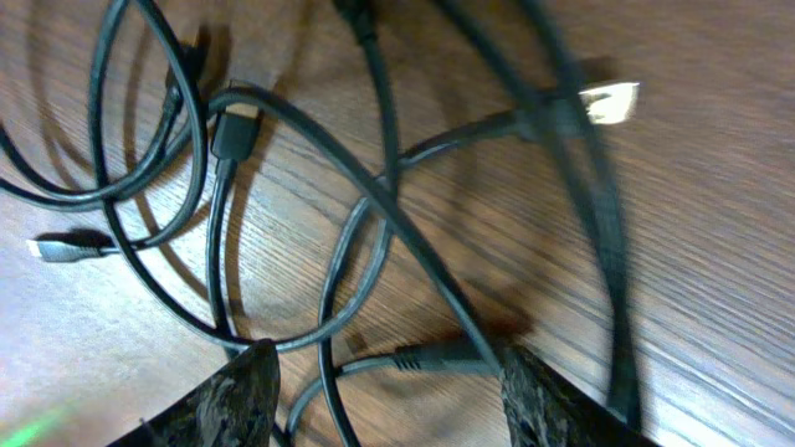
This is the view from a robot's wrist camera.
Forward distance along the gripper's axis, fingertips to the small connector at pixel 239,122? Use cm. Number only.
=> 9.1
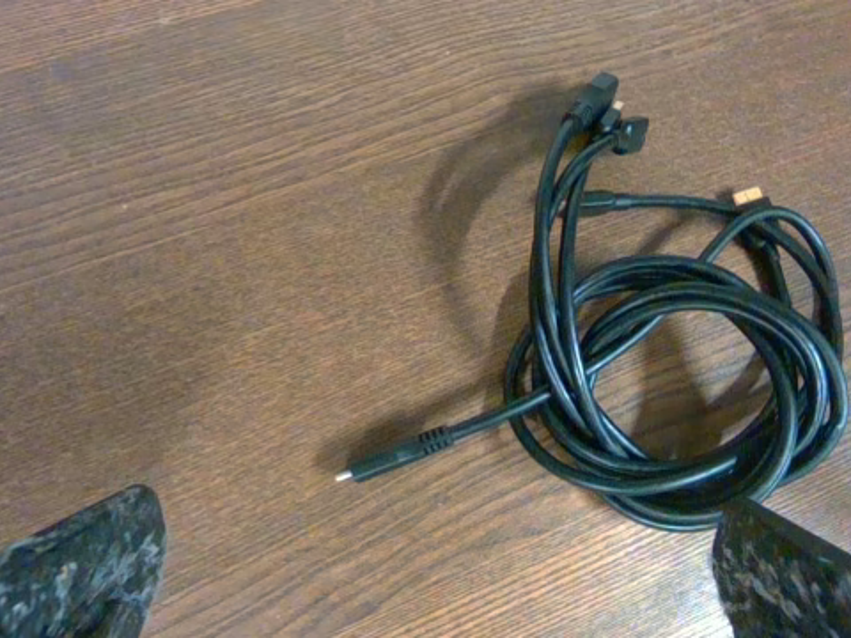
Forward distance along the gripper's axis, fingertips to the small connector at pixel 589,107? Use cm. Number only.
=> 18.9
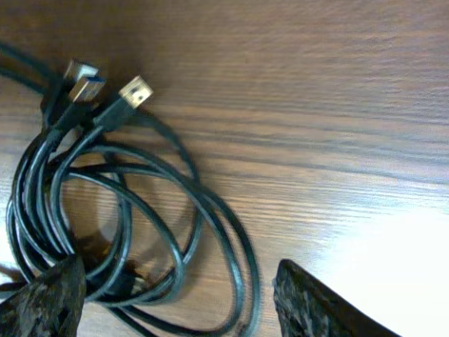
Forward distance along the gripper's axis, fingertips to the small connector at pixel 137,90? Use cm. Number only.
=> 8.3
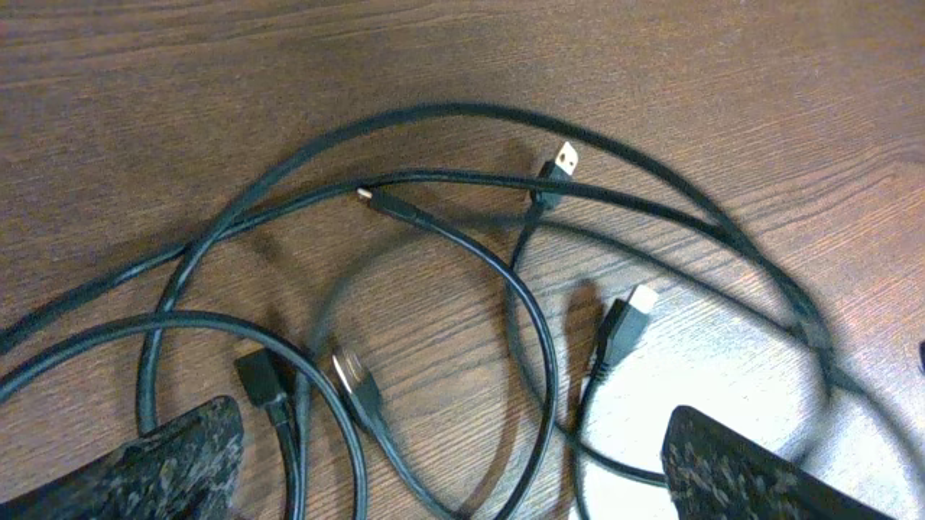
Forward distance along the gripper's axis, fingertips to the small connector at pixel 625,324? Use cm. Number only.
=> 12.4
